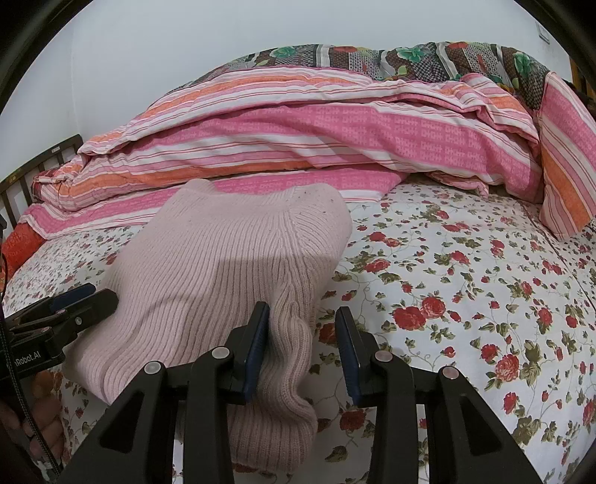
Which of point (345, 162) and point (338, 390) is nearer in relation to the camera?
point (338, 390)

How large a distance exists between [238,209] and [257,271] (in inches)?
3.54

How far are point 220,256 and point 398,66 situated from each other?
0.49m

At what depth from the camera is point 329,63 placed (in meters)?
0.34

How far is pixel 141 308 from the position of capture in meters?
0.11

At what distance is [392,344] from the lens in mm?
123

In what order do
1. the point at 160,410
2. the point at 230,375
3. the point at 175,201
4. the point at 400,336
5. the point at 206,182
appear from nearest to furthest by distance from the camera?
the point at 160,410, the point at 230,375, the point at 400,336, the point at 175,201, the point at 206,182

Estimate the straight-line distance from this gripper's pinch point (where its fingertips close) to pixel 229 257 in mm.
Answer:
60

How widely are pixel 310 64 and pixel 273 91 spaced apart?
0.15 m

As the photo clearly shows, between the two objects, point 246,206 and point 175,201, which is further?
point 175,201

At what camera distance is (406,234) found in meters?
0.23

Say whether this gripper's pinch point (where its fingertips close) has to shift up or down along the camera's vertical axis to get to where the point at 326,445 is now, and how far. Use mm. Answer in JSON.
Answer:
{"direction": "down", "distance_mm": 53}

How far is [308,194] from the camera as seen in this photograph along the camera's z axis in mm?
184

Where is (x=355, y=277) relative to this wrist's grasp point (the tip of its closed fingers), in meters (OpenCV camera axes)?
(0.041, -0.017, 0.053)

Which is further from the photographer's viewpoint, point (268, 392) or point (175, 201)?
point (175, 201)

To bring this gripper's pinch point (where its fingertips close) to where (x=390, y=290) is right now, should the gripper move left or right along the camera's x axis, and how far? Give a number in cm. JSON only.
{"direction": "right", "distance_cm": 6.6}

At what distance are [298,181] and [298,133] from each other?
74 mm

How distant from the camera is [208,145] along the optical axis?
329 mm

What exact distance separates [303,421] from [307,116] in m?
0.34

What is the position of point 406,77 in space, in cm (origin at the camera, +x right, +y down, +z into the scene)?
(20.8, -35.3, 32.2)

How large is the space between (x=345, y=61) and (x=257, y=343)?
51.4 centimetres

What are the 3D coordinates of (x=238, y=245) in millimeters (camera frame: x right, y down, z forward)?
(-42, -5, 148)

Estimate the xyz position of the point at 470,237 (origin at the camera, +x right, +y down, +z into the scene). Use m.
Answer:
(0.188, -0.018, 0.207)

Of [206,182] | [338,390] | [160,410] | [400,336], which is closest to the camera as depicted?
[160,410]

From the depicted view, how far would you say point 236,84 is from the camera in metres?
0.30

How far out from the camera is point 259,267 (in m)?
0.13

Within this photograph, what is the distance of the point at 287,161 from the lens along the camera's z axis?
0.34 m
